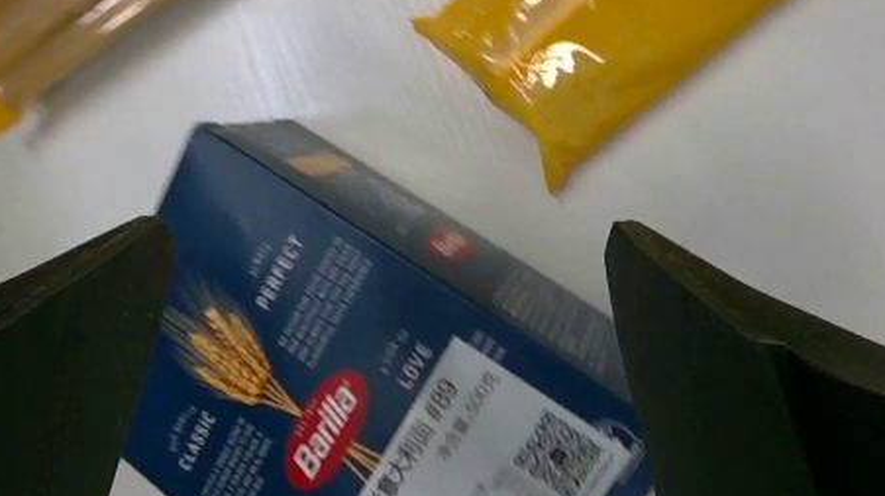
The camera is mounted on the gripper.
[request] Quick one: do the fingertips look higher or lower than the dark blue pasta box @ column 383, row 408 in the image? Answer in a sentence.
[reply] In the image, the fingertips appear higher than the dark blue pasta box @ column 383, row 408.
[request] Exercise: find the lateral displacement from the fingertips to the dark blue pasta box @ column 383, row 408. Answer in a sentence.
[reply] The left/right displacement of the dark blue pasta box @ column 383, row 408 relative to the tool tip is 0.5 cm left.
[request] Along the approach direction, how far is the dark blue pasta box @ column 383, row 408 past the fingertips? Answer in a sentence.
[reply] Depth-wise, along the approach, the dark blue pasta box @ column 383, row 408 lies in front of the fingers by 1.5 cm.
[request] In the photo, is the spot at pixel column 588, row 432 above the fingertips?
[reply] No.
